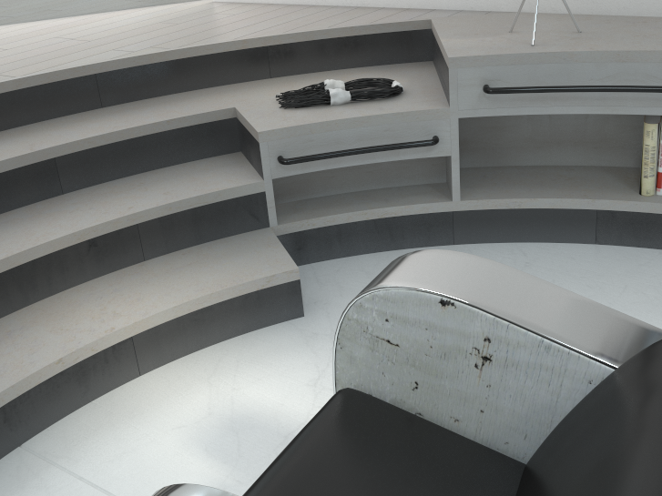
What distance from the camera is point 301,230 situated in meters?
2.85

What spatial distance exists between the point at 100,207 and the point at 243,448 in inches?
40.3

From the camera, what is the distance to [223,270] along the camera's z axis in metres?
2.54

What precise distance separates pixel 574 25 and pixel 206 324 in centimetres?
172

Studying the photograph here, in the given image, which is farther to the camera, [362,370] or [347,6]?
[347,6]

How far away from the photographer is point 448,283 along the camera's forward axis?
1353 mm

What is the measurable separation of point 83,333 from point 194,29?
5.62ft

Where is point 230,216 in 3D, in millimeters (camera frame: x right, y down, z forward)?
(-339, -109, 2737)

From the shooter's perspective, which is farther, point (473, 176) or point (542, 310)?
point (473, 176)

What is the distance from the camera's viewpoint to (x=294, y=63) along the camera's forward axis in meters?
3.29

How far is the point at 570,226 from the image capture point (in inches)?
112

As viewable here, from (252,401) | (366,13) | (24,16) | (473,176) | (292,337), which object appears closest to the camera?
(252,401)

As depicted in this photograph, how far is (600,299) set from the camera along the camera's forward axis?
2516mm

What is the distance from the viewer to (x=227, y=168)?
2.87 metres

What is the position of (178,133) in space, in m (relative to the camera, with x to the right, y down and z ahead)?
(-0.55, -0.42, 2.91)

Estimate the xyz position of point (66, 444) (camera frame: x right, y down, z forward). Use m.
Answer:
(-0.68, 0.50, 2.12)

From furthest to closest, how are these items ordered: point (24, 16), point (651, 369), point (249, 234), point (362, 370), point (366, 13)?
1. point (24, 16)
2. point (366, 13)
3. point (249, 234)
4. point (362, 370)
5. point (651, 369)

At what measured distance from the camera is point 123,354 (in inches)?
90.7

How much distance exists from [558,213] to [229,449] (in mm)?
1460

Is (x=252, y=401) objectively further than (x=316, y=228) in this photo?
No

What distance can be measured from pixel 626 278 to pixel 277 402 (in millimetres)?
1227

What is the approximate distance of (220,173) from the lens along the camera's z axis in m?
2.83

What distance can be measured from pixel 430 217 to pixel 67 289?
49.4 inches
